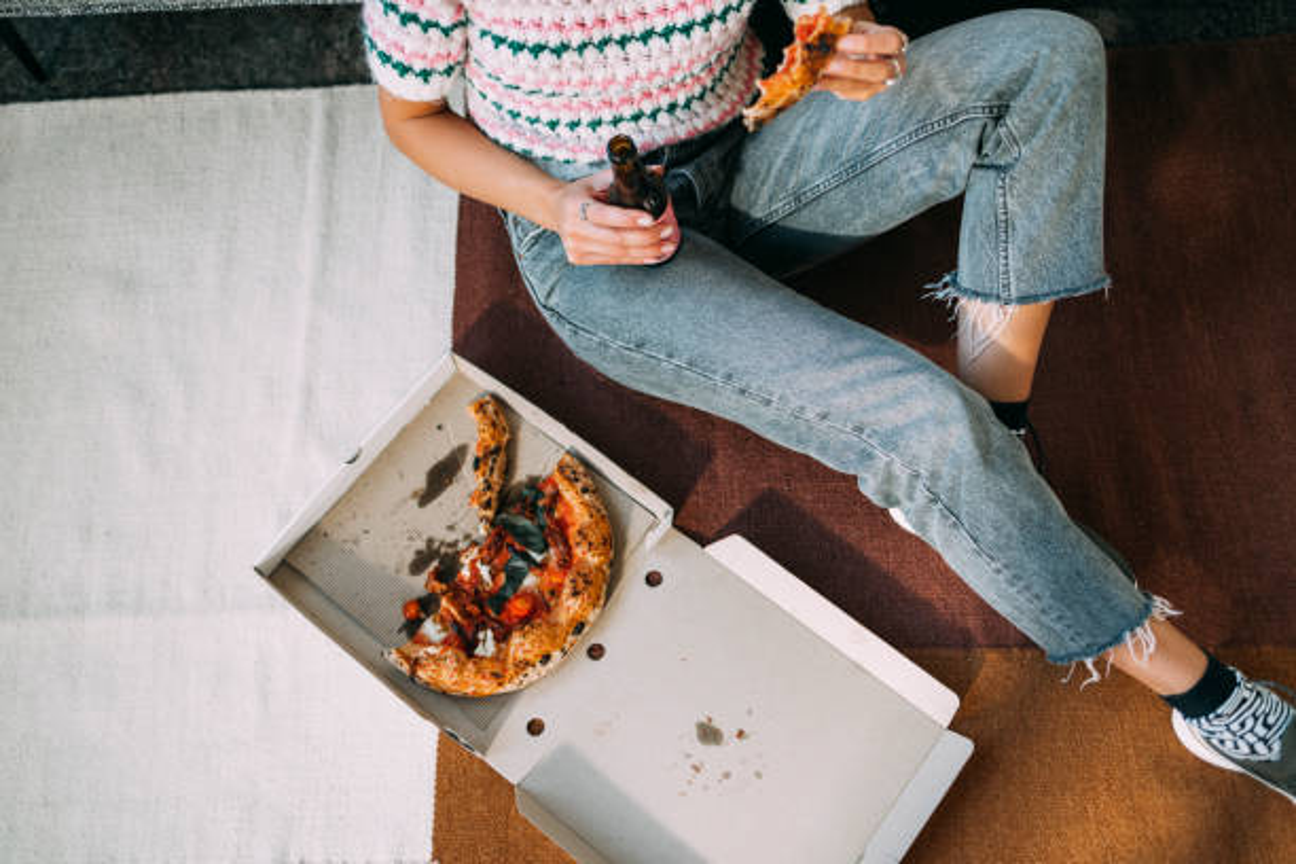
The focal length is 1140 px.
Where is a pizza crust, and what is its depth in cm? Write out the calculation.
Position in the image: (488, 458)
Edges: (486, 530), (490, 394)
Span in the image = sqrt((490 - 486)^2 + (530 - 394)^2) = 136 px
Physical span: about 15.1 cm
Distance = focal length * physical span / span in the image = 1140 * 15.1 / 136 = 126.6 cm
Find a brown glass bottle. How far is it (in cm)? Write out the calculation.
Position in the image: (634, 178)
Edges: (610, 140), (657, 217)
Span in the image = sqrt((657 - 610)^2 + (217 - 140)^2) = 90 px
Physical span: about 7.8 cm
Distance = focal length * physical span / span in the image = 1140 * 7.8 / 90 = 98.8 cm
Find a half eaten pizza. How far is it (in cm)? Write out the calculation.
Position in the image: (511, 579)
Edges: (458, 693), (570, 454)
Span in the image = sqrt((570 - 458)^2 + (693 - 454)^2) = 264 px
Physical span: about 28.4 cm
Distance = focal length * physical span / span in the image = 1140 * 28.4 / 264 = 122.6 cm
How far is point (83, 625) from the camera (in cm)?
137.5
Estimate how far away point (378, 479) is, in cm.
128.5
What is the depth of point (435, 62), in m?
1.01
